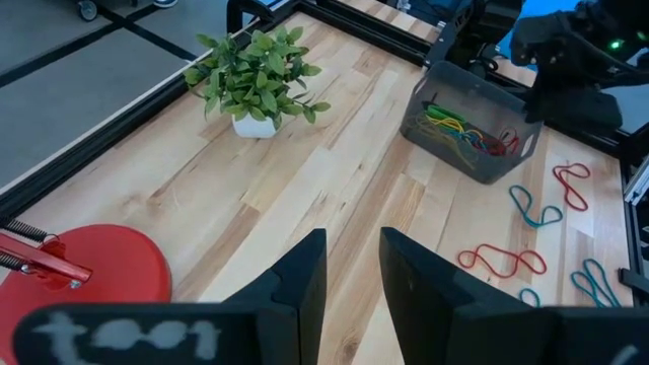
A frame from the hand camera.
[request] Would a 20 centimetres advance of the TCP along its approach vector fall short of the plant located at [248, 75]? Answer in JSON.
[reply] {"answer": true}
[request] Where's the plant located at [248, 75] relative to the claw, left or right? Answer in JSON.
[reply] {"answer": "left"}
